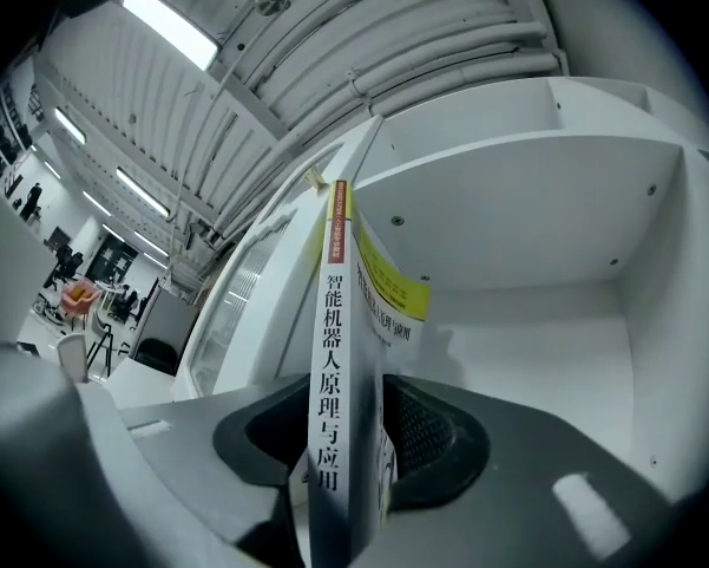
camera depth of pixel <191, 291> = 240.1 centimeters
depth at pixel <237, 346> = 11.9 centimeters
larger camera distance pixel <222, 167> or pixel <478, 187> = pixel <222, 167>
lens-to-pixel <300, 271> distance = 12.8 centimeters
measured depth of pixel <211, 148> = 136.6 centimeters
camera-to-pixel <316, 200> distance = 18.1 centimeters
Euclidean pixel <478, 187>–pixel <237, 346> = 25.5 centimeters
